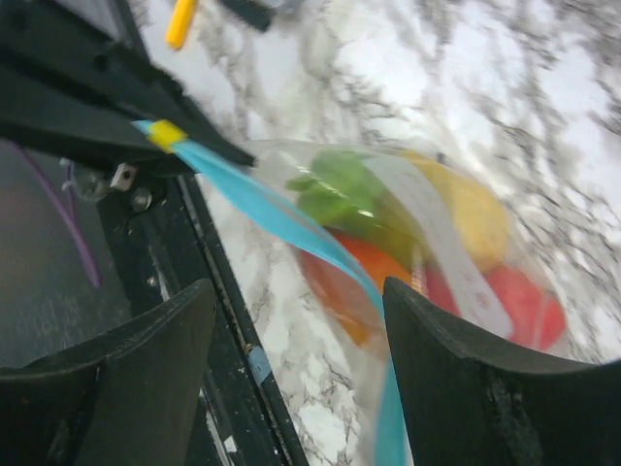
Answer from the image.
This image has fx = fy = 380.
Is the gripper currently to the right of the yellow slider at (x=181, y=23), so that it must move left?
yes
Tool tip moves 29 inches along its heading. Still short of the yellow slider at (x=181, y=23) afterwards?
no
